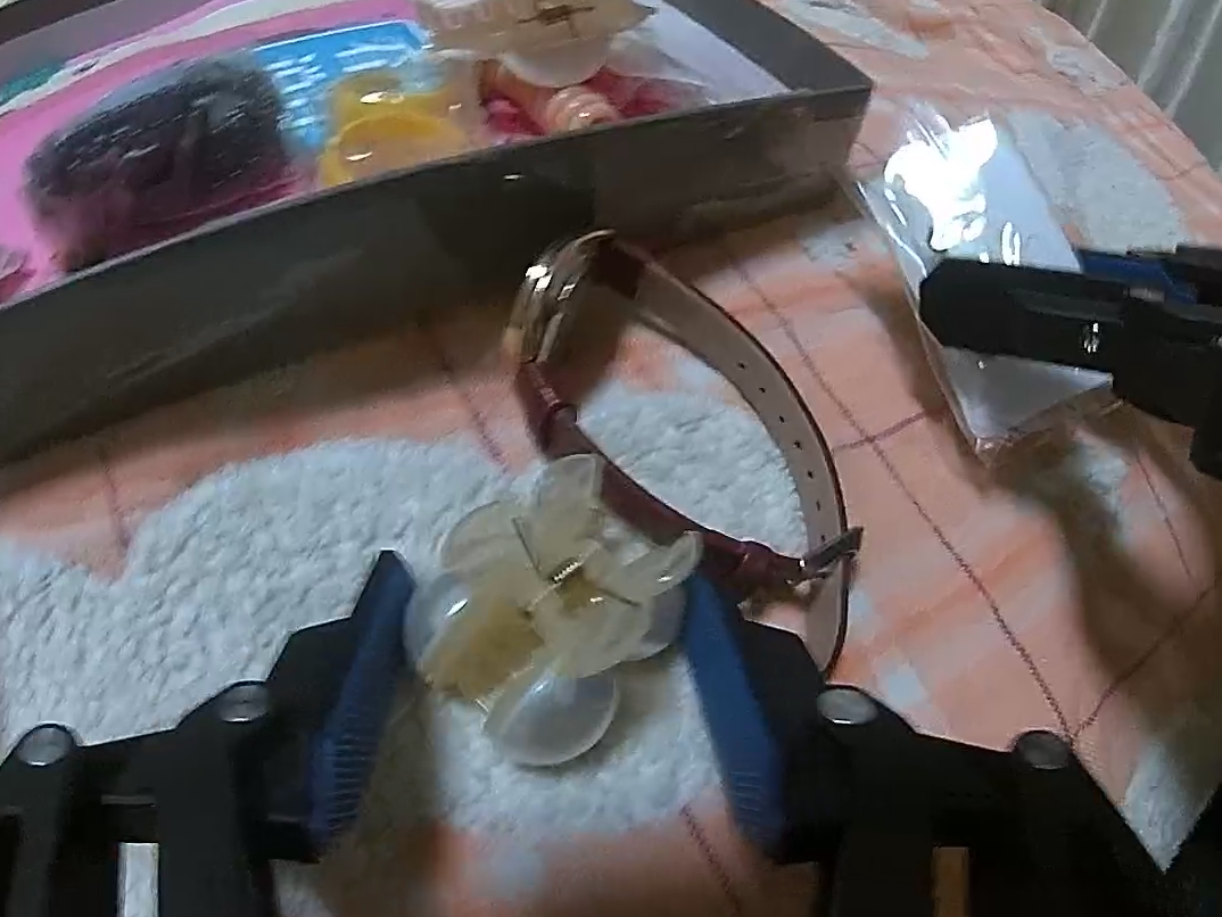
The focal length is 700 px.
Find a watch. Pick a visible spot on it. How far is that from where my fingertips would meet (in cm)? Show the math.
Where the fingertips would meet: at (540, 585), depth: about 13.1 cm
Watch: at (589, 261), depth: about 13.8 cm
Forward = object depth - fingertip depth = 13.8 - 13.1 = 0.7 cm
Right of the fingertips: about 1.0 cm
Down from the fingertips: about -6.3 cm
Straight-line distance = sqrt(forward^2 + right^2 + down^2) = sqrt(0.7^2 + 1.0^2 + (-6.3)^2) = 6.4 cm
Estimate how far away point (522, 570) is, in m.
0.100
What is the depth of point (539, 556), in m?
0.101
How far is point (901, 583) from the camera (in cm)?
12.2
